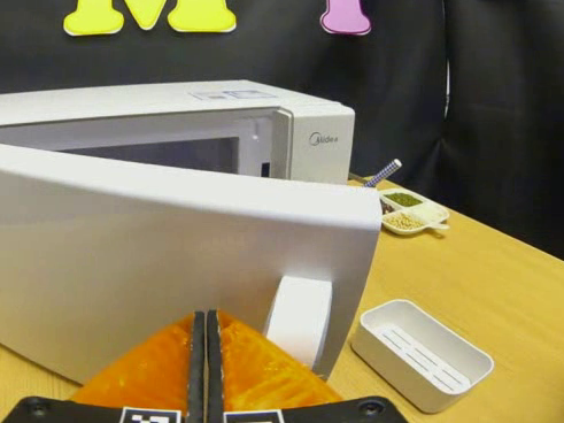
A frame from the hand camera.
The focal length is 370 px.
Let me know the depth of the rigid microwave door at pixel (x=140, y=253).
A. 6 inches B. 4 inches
A. 6 inches
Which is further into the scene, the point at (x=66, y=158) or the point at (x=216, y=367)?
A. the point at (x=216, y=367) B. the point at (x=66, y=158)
B. the point at (x=66, y=158)
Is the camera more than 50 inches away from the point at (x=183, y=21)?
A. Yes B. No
B. No
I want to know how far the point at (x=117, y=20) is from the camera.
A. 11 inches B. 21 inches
B. 21 inches
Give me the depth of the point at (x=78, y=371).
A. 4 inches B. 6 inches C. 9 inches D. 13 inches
C. 9 inches
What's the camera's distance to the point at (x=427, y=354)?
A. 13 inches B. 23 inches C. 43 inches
A. 13 inches
